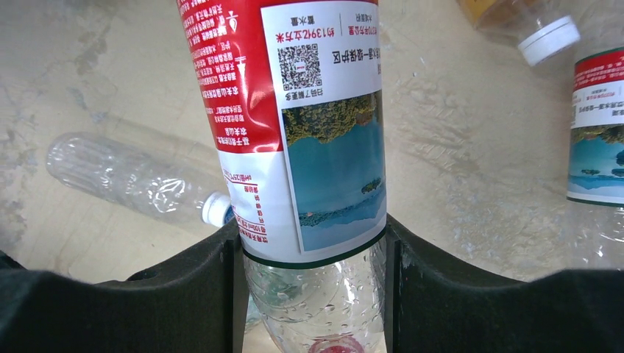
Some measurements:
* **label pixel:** (313, 246)
